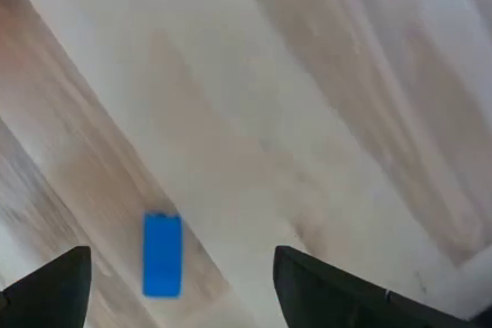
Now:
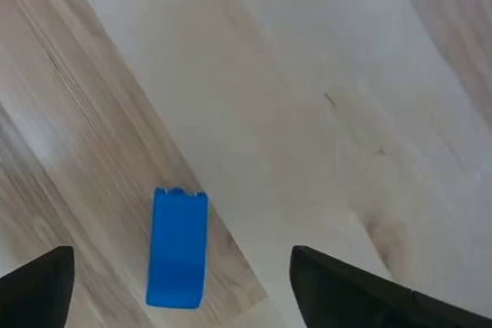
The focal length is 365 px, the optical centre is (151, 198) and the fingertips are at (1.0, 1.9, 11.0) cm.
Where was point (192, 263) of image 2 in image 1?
[173, 265]
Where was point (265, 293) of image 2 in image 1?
[229, 285]
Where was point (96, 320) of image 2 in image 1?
[105, 310]
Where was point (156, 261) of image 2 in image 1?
[148, 265]
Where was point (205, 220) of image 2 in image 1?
[180, 235]
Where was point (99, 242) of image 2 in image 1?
[105, 253]
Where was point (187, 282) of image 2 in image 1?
[170, 279]
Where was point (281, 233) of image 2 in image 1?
[237, 236]
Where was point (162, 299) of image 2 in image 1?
[153, 292]
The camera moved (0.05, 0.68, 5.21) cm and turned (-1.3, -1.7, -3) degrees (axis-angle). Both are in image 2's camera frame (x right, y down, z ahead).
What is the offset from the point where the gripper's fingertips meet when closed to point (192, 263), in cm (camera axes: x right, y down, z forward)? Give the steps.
In image 1: (173, 265)
Lens distortion: small
Without the rotation = (173, 265) rotated by (1.3, 1.7, 3) degrees = (180, 258)
Parallax in x = 180 - 192 = -12 px
Pixels from centre = 180 - 151 = 29 px
Depth = (focal length × move right - pixels from centre × move ahead) / parallax = (365 × 0.05 - 29 × 5.21) / (-12) = (18.25 - 151.09) / (-12) = -132.84 / (-12) = 11.1 cm
Right of the camera = (x - centre x) × depth / focal length = (192 - 151) × 11.1 / 365 = 1.2 cm
Down from the camera = (y - centre y) × depth / focal length = (263 - 198) × 11.1 / 365 = 2.0 cm
Offset = (right, down, depth) - fingertips = (1.2, 2.0, 11.1) - (1.0, 1.9, 11.0) = (0.2, 0.1, 0.1) cm
Is that point where the fingertips would close? yes
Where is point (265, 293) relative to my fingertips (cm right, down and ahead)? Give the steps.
In image 1: (229, 285)
Lens distortion: small
Without the rotation = (229, 285) rotated by (1.3, 1.7, 3) degrees = (235, 281)
Parallax in x = 235 - 265 = -30 px
Pixels from centre = 235 - 151 = 84 px
Depth = (focal length × move right - pixels from centre × move ahead) / parallax = (365 × 0.05 - 84 × 5.21) / (-30) = (18.25 - 437.64) / (-30) = -419.39 / (-30) = 14.0 cm
Right of the camera = (x - centre x) × depth / focal length = (265 - 151) × 14.0 / 365 = 4.4 cm
Down from the camera = (y - centre y) × depth / focal length = (293 - 198) × 14.0 / 365 = 3.6 cm
Offset = (right, down, depth) - fingertips = (4.4, 3.6, 14.0) - (1.0, 1.9, 11.0) = (3.4, 1.7, 3.0) cm
Is that point where the fingertips would close? no
